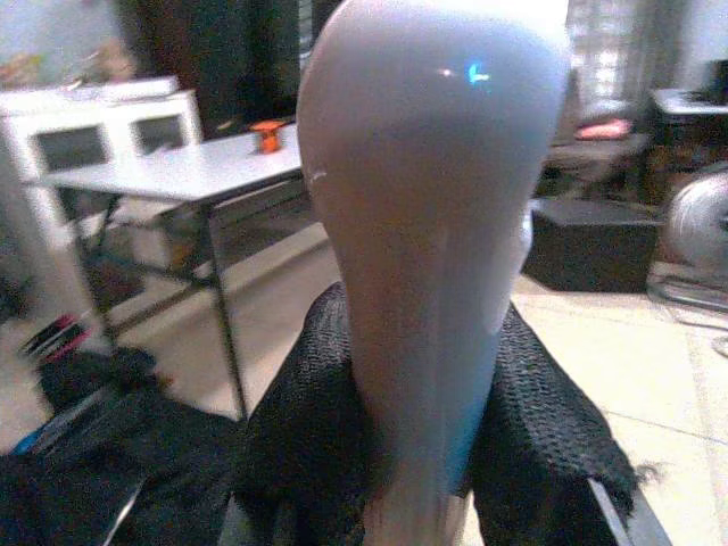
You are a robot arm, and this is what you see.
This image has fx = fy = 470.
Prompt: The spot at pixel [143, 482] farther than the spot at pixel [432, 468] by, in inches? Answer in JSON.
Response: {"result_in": 28.8}

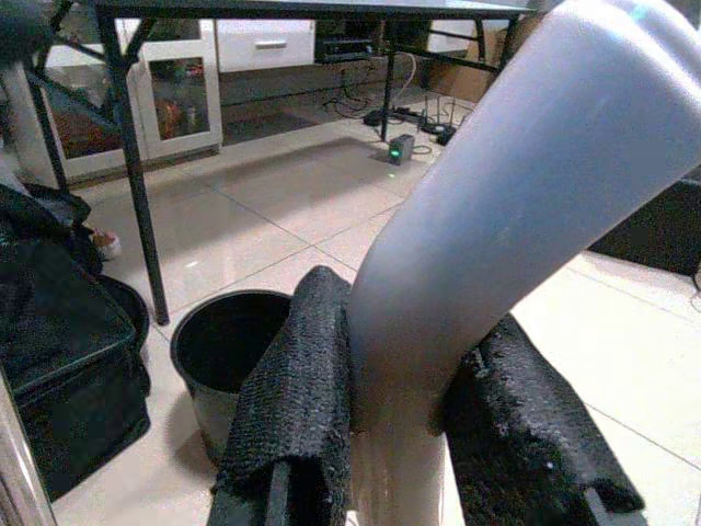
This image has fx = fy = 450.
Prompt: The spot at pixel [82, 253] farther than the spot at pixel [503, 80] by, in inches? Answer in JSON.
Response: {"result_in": 40.6}

